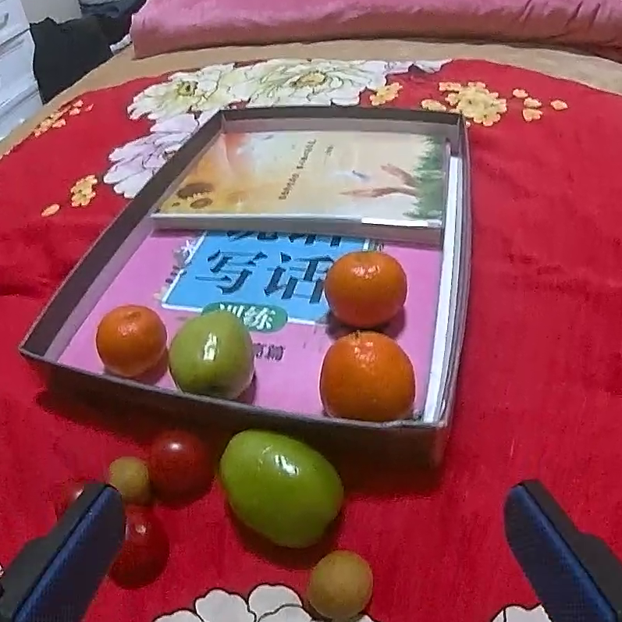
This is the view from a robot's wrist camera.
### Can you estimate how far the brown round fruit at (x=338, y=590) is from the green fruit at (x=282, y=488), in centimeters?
4.4 centimeters

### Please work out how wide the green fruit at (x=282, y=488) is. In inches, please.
2.0 inches

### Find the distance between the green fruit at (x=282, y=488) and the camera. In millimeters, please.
176 millimeters

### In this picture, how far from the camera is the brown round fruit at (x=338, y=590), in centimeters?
16.0 centimeters

